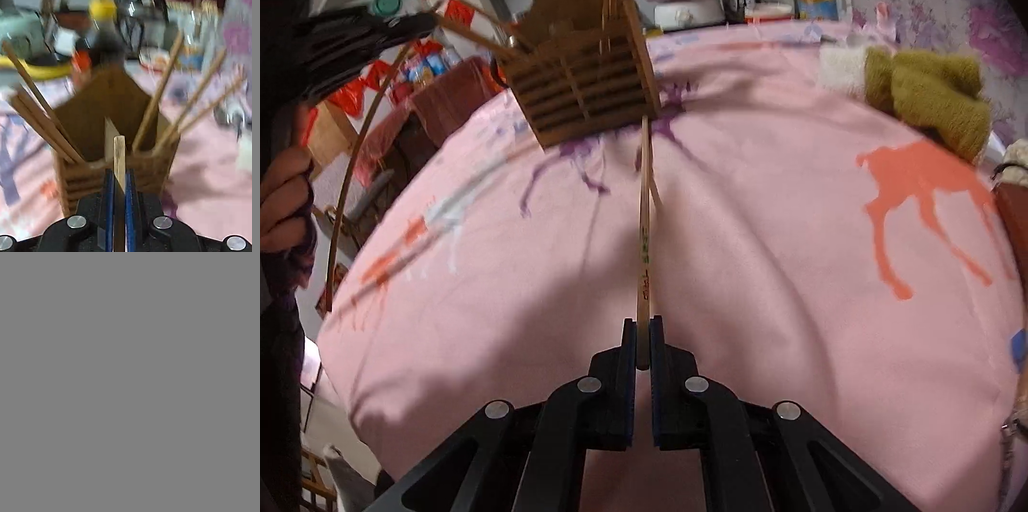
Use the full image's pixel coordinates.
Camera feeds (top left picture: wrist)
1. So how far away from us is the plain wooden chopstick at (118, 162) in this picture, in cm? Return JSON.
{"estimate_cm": 13.2}
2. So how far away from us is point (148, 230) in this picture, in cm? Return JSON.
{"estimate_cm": 8.2}
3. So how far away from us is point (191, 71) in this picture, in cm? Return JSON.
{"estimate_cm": 78.5}
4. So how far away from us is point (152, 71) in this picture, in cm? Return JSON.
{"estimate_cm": 73.2}
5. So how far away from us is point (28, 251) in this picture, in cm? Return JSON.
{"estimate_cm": 6.9}
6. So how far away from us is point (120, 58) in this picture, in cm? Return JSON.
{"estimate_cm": 30.6}
